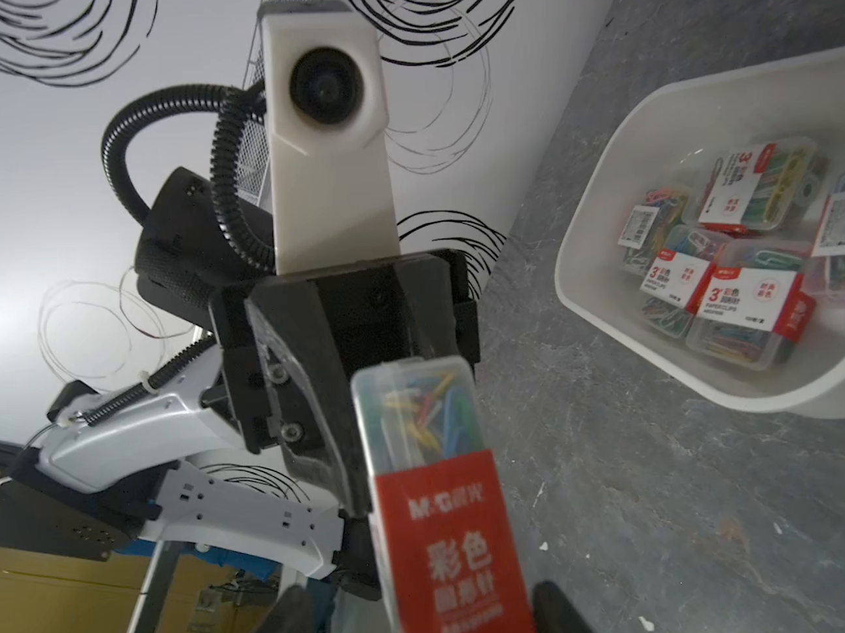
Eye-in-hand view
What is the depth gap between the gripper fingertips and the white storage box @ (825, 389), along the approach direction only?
about 3.5 in

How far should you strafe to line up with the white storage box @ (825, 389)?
right by 6.4 in

